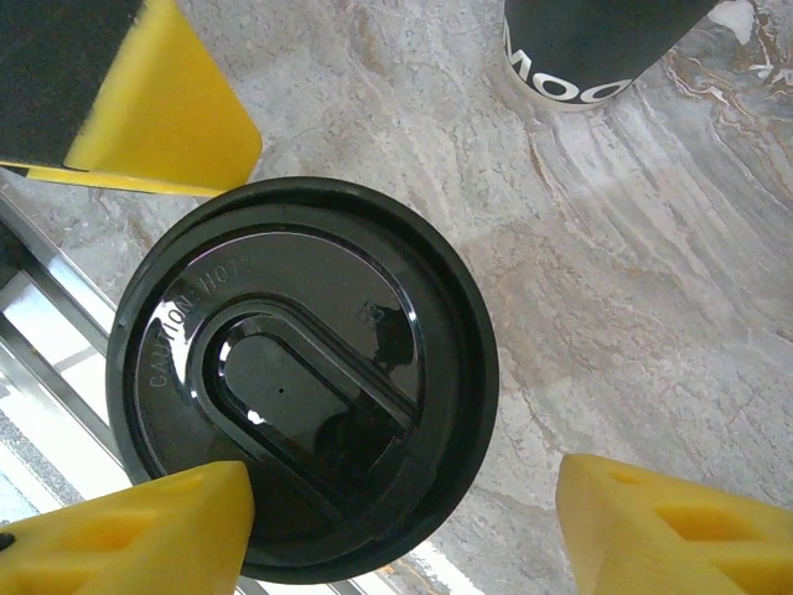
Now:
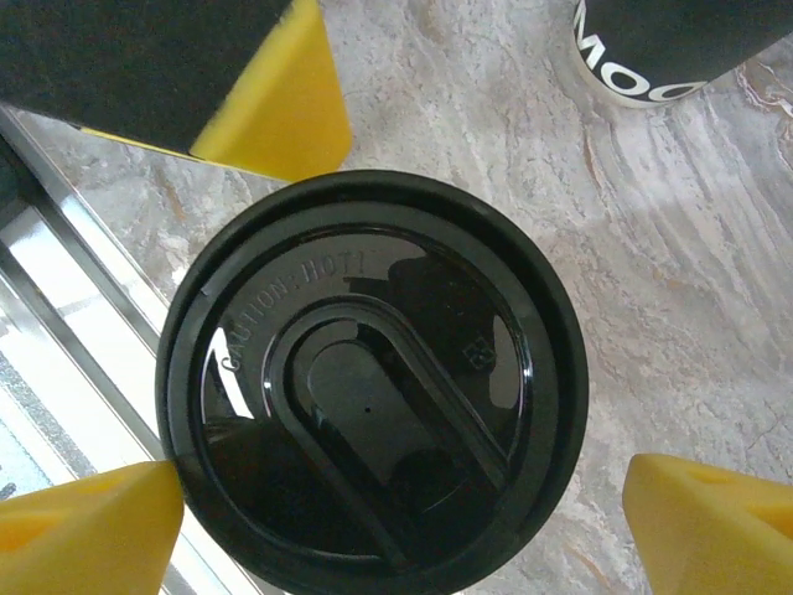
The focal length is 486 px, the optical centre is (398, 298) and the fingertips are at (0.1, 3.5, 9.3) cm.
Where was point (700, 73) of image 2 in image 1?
[623, 72]
